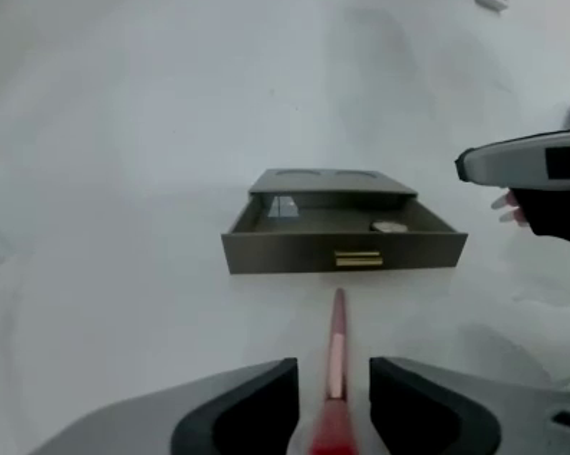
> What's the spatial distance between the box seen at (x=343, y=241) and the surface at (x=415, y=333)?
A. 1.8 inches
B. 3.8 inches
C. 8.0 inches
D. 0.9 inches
B
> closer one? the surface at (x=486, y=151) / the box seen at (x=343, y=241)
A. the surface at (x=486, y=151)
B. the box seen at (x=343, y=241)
A
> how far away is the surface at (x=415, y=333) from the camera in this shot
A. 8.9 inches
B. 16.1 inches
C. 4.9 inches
C
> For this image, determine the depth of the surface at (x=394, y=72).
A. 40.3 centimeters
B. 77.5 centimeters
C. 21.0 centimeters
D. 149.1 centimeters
A
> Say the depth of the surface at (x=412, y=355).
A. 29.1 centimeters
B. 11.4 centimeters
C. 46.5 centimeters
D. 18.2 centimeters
B
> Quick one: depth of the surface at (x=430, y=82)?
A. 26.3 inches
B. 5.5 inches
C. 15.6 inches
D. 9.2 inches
C
